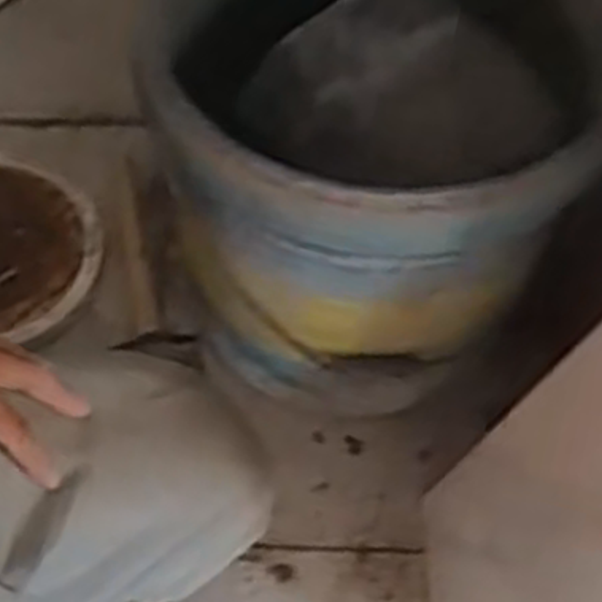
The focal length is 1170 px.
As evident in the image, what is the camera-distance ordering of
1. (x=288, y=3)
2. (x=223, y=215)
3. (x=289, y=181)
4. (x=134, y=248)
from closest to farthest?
1. (x=289, y=181)
2. (x=223, y=215)
3. (x=288, y=3)
4. (x=134, y=248)

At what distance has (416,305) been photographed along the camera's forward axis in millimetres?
748

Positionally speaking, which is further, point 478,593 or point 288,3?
point 288,3

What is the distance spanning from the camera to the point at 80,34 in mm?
1110

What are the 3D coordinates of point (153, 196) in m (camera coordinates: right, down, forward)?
(-0.127, -0.089, 1.009)

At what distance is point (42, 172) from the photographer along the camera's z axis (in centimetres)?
102.3

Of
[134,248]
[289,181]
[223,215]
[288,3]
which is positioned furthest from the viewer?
[134,248]

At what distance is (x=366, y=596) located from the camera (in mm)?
866

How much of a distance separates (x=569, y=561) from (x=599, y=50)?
30.7 centimetres

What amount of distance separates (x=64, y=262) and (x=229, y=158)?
1.130 ft

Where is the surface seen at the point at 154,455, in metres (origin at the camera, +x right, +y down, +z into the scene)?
(-0.090, 0.095, 0.719)

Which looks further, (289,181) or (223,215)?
(223,215)

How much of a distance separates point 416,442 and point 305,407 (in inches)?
3.54

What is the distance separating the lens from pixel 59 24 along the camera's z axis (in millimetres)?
1114

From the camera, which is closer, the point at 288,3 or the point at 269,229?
the point at 269,229

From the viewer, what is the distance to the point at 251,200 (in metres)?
0.68

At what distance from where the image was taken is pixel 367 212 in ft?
2.14

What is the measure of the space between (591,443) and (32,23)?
69.8 centimetres

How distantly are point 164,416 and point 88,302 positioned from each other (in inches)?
10.08

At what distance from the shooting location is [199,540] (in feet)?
2.42

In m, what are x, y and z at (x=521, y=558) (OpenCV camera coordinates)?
(0.134, 0.157, 0.724)

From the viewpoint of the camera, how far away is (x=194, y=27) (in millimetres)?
856

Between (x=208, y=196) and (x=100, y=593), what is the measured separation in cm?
24.8
